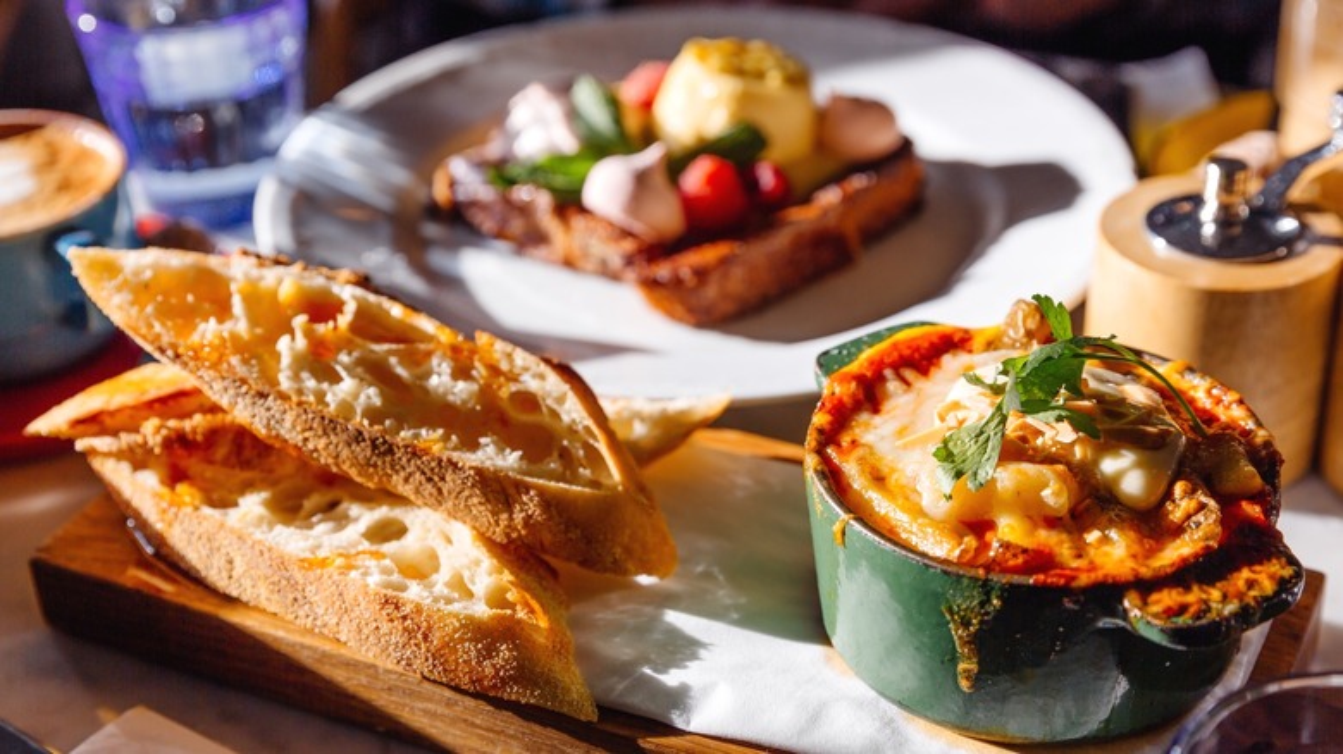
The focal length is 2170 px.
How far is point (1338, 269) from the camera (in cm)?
54.7
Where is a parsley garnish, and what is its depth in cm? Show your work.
Pixel: (1033, 395)
Edges: (937, 463), (1116, 343)
Size in the image = sqrt((1116 - 937)^2 + (463 - 343)^2) = 216 px
Physical size: about 4.6 cm
Distance = focal length * physical size / size in the image = 2170 * 4.6 / 216 = 46.2 cm
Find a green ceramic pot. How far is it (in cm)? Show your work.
Pixel: (1009, 630)
Edges: (816, 572), (1209, 689)
Size in the image = sqrt((1209 - 816)^2 + (689 - 572)^2) = 410 px
Physical size: about 8.6 cm
Distance = focal length * physical size / size in the image = 2170 * 8.6 / 410 = 45.5 cm
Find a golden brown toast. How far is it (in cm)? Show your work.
Pixel: (696, 257)
Edges: (438, 202), (903, 219)
Size in the image = sqrt((903 - 438)^2 + (219 - 202)^2) = 465 px
Physical size: about 16.2 cm
Distance = focal length * physical size / size in the image = 2170 * 16.2 / 465 = 75.6 cm
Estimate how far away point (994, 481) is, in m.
0.45
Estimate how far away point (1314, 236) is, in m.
0.55
